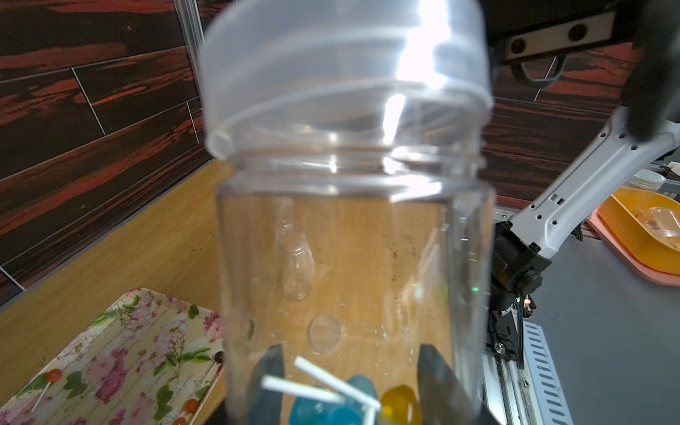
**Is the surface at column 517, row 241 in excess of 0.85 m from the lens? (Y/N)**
N

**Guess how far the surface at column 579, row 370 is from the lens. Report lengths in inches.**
It's about 14.9 in away.

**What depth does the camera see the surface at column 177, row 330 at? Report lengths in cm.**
Roughly 38.1 cm from the viewpoint.

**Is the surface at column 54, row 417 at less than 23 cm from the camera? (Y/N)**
N

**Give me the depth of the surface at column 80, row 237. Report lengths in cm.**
49.0 cm, roughly.

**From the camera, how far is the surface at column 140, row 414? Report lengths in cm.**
Maybe 30.5 cm.

